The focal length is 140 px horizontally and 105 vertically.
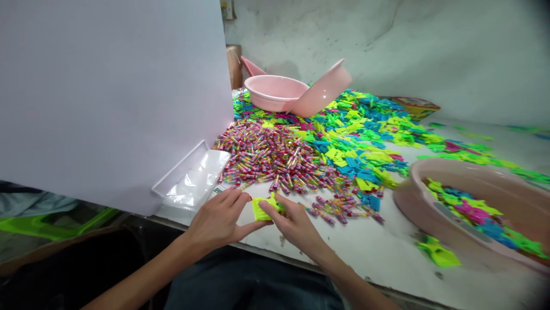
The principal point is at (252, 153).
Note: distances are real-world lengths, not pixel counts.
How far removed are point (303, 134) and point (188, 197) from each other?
0.478 metres

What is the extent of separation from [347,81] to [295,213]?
683 millimetres

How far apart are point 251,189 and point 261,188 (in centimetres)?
3.4

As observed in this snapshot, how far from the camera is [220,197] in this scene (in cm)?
24.2

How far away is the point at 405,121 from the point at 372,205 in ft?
2.324

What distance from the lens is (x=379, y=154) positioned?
577 mm

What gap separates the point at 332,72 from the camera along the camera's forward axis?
1.717ft

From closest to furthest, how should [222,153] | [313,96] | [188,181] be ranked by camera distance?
[188,181] < [222,153] < [313,96]

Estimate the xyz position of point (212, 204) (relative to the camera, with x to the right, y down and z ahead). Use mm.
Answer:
(-69, 116, 234)

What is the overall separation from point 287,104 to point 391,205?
0.615 m

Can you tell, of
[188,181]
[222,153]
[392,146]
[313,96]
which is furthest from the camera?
[392,146]

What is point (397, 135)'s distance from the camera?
67.0 cm

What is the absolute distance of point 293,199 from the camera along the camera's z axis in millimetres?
401

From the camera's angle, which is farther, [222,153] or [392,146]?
[392,146]

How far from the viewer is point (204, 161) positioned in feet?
1.480

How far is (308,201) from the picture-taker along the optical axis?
0.396 metres

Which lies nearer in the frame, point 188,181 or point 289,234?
point 289,234

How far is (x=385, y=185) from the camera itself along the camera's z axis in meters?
0.451

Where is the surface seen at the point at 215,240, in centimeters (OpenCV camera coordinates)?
(-5.8, 17.9, 21.1)

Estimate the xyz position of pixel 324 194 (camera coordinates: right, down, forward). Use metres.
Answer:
(0.222, 0.166, 0.416)

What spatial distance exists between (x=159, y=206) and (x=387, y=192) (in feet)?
2.210

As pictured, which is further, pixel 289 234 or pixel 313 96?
pixel 313 96

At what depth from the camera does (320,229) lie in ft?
1.116
